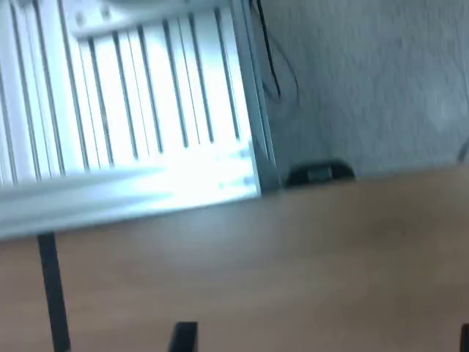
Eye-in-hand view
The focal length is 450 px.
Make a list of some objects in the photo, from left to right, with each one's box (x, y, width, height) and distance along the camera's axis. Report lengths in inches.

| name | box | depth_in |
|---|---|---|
| silver aluminum slotted plate | [0, 0, 262, 238] | 20.4 |
| black plastic part | [38, 233, 32, 119] | 23.0 |
| black plastic part | [285, 161, 70, 27] | 32.9 |

